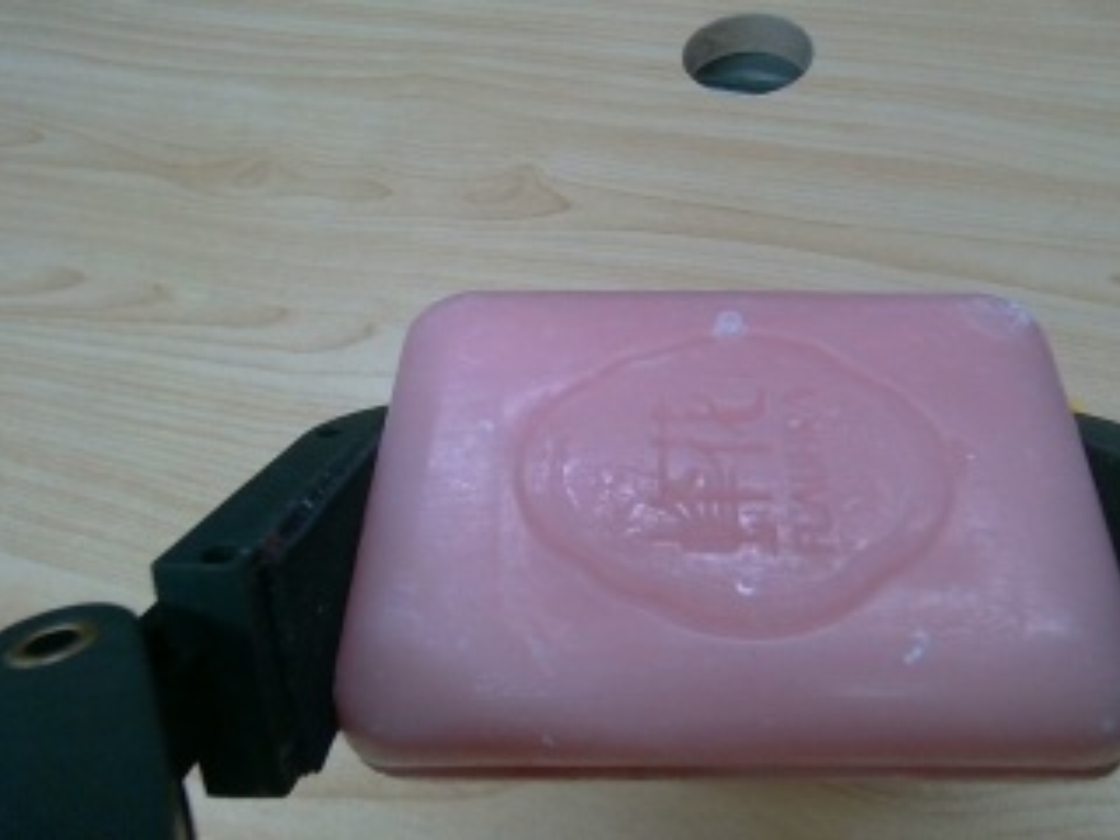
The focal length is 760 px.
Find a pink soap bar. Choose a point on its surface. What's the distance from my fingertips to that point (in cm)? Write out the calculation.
Where the fingertips would meet: at (717, 464), depth: about 11.2 cm
Pink soap bar: at (736, 558), depth: about 7.1 cm
Forward = object depth - fingertip depth = 7.1 - 11.2 = -4.1 cm
Right of the fingertips: about -0.1 cm
Down from the fingertips: about 0.6 cm
Straight-line distance = sqrt(forward^2 + right^2 + down^2) = sqrt((-4.1)^2 + (-0.1)^2 + 0.6^2) = 4.1 cm
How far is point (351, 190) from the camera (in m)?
0.28
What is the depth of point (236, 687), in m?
0.06
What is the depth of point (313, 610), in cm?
7.0
